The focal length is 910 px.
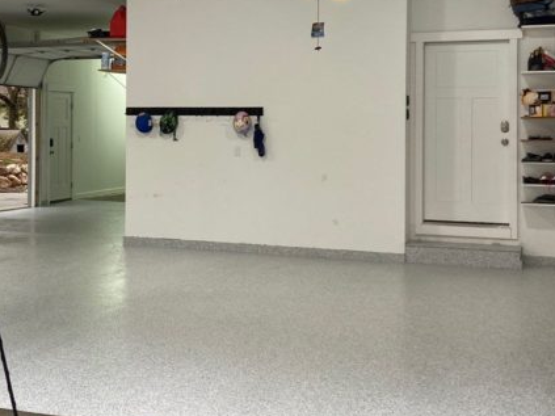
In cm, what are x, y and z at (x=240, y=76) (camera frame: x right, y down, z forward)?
(-39, -138, 950)

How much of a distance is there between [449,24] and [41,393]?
6266 millimetres

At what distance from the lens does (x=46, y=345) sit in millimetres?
5264

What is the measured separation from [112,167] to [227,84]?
825 cm

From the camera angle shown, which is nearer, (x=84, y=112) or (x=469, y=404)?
(x=469, y=404)

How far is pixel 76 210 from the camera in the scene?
13.9 m

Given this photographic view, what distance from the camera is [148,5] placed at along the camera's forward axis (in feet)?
31.8

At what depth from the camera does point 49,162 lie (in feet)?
48.0

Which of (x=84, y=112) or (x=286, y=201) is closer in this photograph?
(x=286, y=201)

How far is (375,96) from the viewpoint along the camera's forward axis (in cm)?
916

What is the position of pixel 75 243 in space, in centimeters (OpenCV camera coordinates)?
(-225, 40, 996)

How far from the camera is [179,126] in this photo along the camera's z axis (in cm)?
967

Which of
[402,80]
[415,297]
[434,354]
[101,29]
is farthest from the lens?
[101,29]

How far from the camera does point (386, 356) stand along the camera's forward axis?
5.42 meters

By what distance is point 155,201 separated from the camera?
385 inches

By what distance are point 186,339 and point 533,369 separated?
6.36 ft

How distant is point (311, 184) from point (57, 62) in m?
7.07

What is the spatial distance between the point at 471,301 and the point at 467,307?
10.8 inches

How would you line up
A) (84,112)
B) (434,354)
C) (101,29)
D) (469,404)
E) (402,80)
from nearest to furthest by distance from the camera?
1. (469,404)
2. (434,354)
3. (402,80)
4. (101,29)
5. (84,112)

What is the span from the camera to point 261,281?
779 centimetres

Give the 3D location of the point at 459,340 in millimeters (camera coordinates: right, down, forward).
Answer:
(1084, 797, 5888)

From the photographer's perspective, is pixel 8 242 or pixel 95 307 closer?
pixel 95 307

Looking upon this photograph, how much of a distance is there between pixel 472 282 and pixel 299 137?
2.34m
